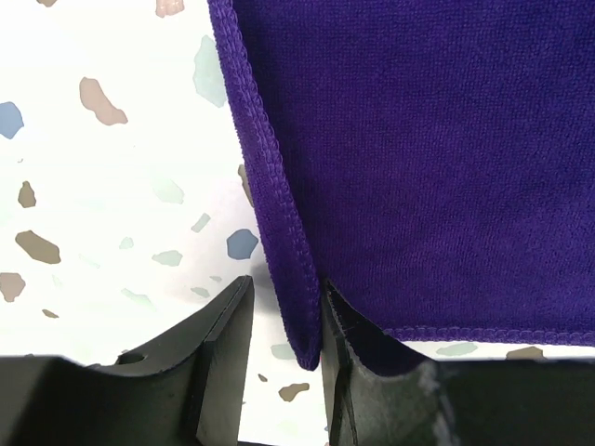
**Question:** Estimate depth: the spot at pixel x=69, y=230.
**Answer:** 6.2 in

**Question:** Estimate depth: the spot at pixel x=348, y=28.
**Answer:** 4.0 in

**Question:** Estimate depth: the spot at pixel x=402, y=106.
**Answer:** 4.4 in

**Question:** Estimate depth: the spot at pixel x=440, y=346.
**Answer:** 6.2 in

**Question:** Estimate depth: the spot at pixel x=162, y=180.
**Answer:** 5.5 in

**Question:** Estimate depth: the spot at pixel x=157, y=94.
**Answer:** 4.9 in

